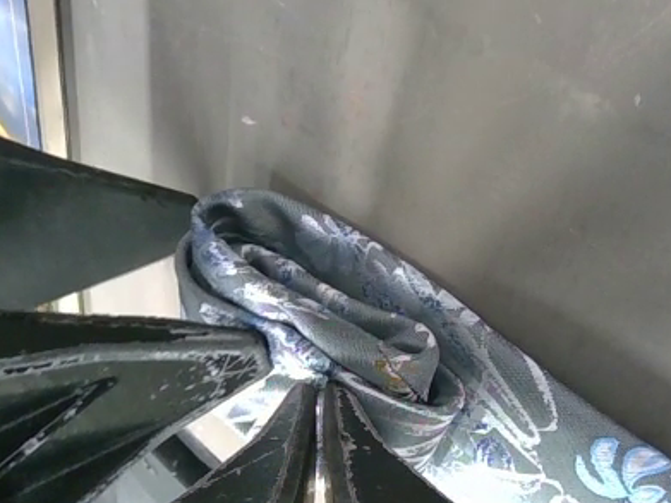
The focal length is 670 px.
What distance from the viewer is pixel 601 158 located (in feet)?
0.351

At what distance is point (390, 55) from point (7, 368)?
87mm

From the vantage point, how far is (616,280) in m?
0.113

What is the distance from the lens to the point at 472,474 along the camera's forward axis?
0.458 ft

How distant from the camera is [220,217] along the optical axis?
15.5cm

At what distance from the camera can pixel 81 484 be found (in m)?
0.138

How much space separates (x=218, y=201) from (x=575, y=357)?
0.083m

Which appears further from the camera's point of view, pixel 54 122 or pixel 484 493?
pixel 54 122

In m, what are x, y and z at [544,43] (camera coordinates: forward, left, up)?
(0.106, -0.032, 0.032)

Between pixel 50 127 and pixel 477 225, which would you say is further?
pixel 50 127

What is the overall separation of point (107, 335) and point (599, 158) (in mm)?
92

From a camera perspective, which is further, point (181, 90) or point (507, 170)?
point (181, 90)

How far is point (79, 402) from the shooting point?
128 mm

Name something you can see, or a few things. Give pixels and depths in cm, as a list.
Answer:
- small roll (320, 308): 14.2 cm

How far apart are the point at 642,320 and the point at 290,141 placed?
0.082 meters

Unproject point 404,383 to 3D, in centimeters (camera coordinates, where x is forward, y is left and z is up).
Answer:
(13.2, -1.4, -2.6)

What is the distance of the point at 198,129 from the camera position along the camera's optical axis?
0.175 meters

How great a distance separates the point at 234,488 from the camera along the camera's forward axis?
86 mm
